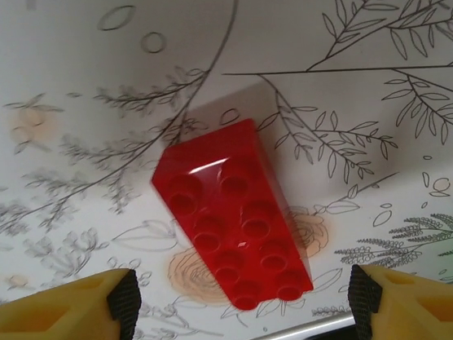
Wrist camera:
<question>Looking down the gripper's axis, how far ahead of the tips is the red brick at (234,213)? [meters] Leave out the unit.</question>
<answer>0.009</answer>
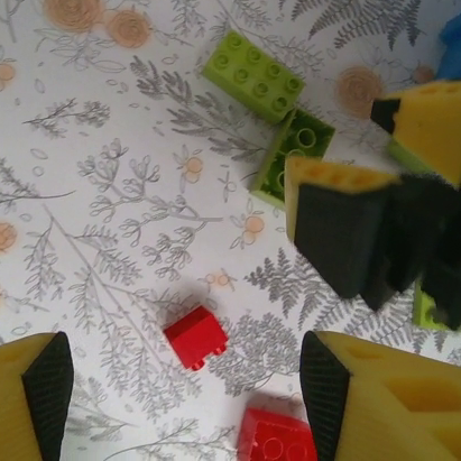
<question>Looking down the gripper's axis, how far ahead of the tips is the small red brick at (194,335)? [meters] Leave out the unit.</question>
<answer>0.125</answer>
